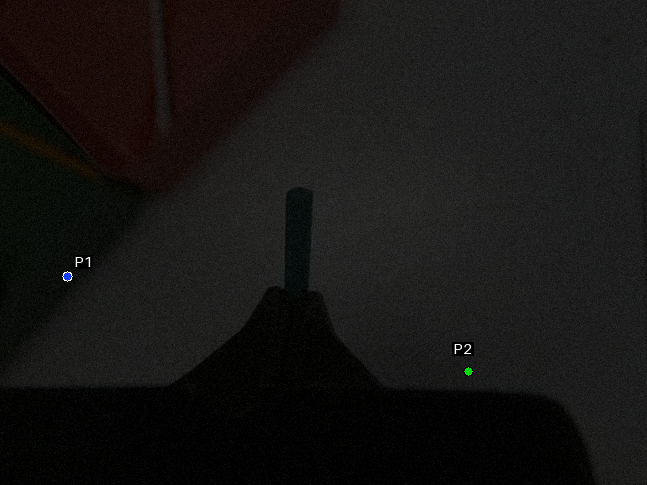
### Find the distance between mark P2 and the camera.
31.1 centimeters

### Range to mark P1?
32.5 centimeters

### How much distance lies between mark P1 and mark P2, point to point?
25.9 centimeters

